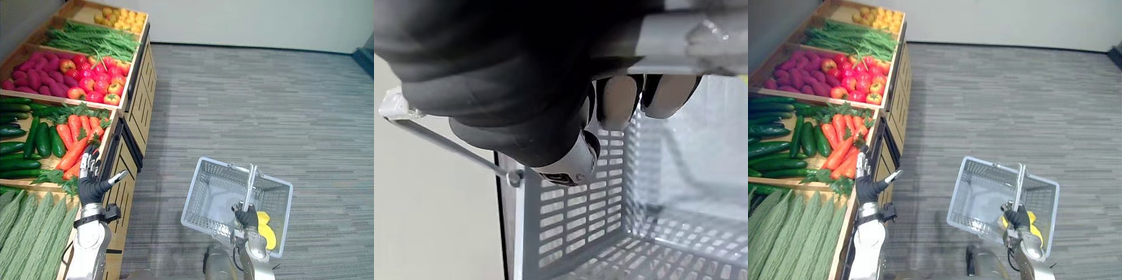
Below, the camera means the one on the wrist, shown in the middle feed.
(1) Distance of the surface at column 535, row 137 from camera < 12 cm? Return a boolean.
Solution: True
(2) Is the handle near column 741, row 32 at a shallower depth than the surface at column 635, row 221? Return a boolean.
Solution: True
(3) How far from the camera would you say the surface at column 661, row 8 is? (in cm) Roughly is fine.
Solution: 6 cm from the camera.
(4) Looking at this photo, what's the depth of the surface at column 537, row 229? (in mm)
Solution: Depth: 268 mm.
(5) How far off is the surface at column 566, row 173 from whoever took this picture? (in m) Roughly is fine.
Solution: It's about 0.10 m away.
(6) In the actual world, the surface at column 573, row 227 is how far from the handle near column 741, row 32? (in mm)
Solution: Around 288 mm, point to point.
